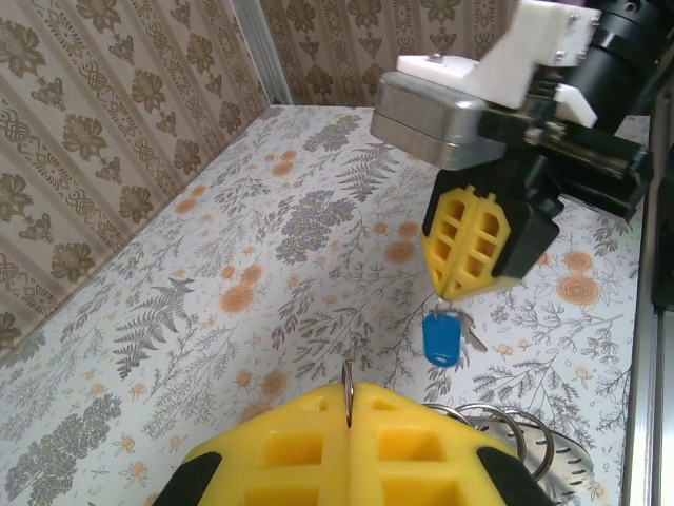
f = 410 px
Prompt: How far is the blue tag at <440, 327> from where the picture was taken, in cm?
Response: Approximately 24.1 cm.

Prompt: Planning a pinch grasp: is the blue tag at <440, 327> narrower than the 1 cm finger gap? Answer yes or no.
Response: no

